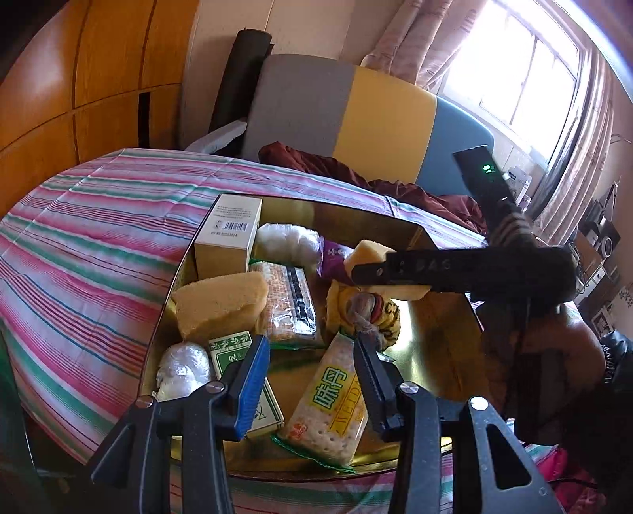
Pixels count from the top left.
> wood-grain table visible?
Nope
> Camera-to-cracker pack at (330, 407) range (millimetres)? Roughly is fine.
144 mm
> Of the spot at (304, 455) and the white box at (231, 237), which sits deeper in the scene?
The white box at (231, 237)
